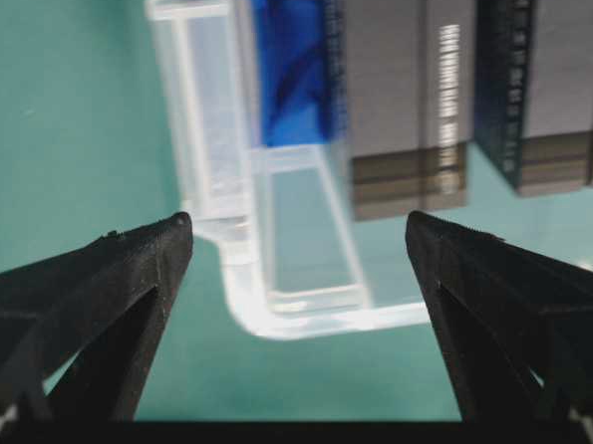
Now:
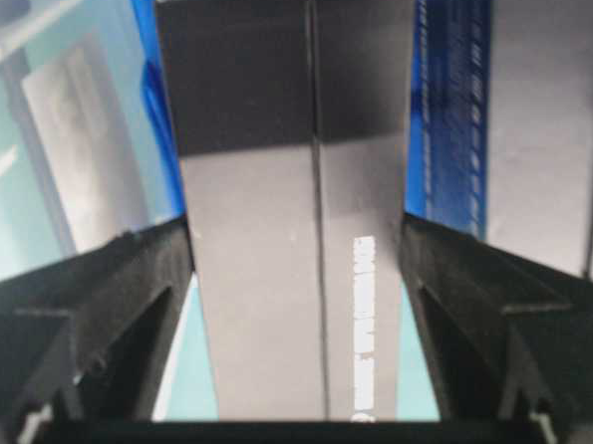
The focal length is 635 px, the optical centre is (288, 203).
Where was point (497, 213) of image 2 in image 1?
[535, 82]
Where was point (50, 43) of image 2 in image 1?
out of view
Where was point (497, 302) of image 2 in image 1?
on the gripper
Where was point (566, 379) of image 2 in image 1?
on the gripper
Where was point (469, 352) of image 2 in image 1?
on the gripper
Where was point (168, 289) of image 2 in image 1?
on the gripper
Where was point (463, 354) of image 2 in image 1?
on the gripper
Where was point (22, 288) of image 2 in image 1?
on the gripper
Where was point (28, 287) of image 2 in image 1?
on the gripper
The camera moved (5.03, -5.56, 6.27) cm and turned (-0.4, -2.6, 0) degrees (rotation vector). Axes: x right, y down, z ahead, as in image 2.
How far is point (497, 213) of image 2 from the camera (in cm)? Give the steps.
Same point in image 1: (535, 82)
Lens distortion: small
Without the rotation = (535, 82) rotated by (0.4, 2.6, 0) degrees = (569, 75)
Disparity in y = 75 - 213 = -138 px
Pixels from centre = 75 - 203 = -128 px
Depth = (focal length * move down - pixels from centre * move ahead) / disparity = (635 * (-5.56) - (-128) * 6.27) / (-138) = (-3530.6 - (-802.56)) / (-138) = -2728.04 / (-138) = 19.8 cm
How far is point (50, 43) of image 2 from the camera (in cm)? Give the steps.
Same point in image 1: out of view, so can't triangulate
Depth ~ 16.1 cm
